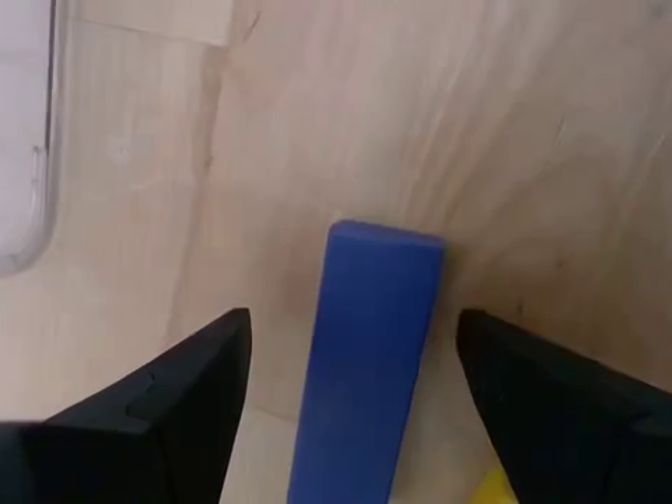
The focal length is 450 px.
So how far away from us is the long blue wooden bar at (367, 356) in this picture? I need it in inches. 3.8 inches
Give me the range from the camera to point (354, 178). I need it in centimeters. 9.9 centimeters
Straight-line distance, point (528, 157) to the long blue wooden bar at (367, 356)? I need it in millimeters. 52 millimeters
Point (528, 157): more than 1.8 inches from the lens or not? yes
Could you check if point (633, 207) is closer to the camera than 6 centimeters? no
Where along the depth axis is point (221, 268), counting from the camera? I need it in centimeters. 11.0 centimeters
